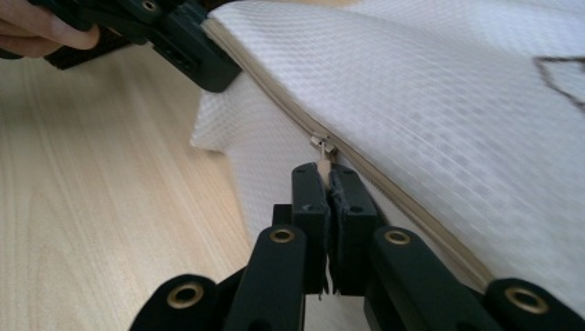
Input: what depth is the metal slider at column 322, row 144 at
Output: Roughly 0.097m
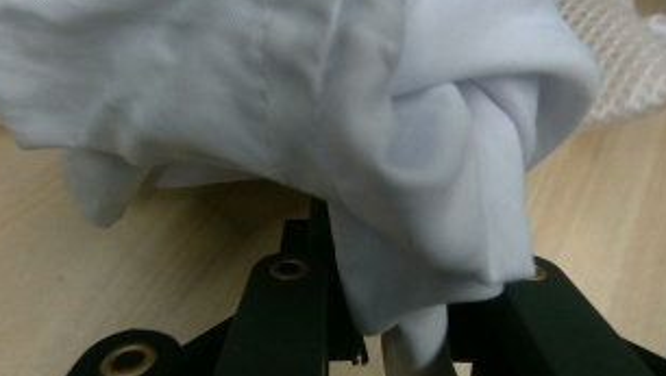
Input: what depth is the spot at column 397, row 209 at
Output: Roughly 0.062m
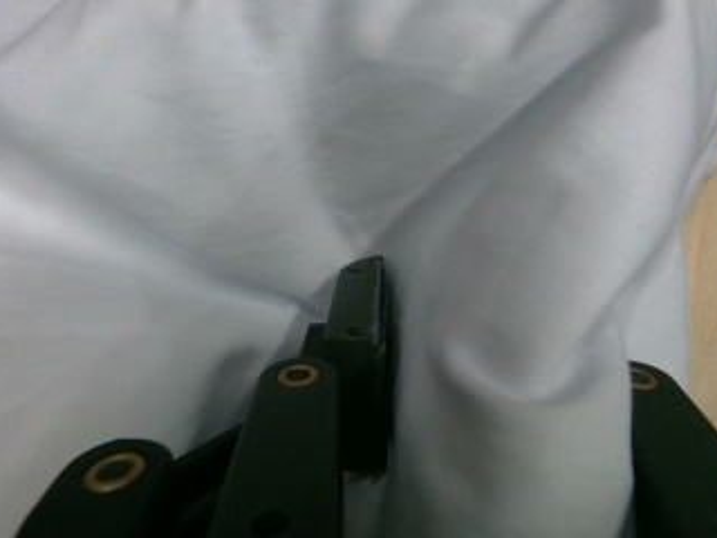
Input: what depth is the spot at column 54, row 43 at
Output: Roughly 0.130m
